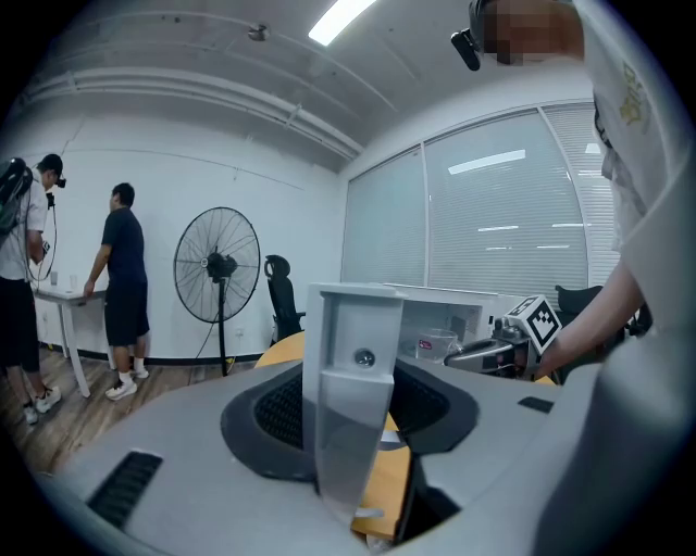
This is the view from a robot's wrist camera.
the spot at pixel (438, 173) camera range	1.12 metres
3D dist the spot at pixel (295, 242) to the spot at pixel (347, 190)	0.97 metres
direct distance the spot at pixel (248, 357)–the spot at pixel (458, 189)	2.45 metres
